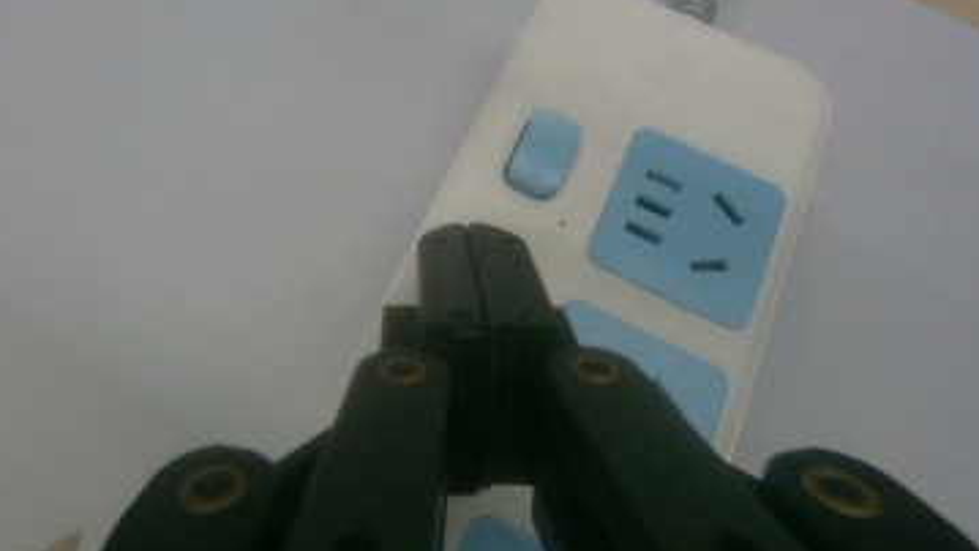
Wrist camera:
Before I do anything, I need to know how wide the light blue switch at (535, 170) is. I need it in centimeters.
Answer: Maybe 1.2 cm.
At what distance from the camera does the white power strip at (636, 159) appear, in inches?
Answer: The white power strip at (636, 159) sits about 5.0 in away.
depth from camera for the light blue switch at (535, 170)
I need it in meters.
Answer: It's about 0.125 m away.
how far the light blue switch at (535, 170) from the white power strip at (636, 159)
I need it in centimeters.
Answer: The distance is about 2.3 cm.
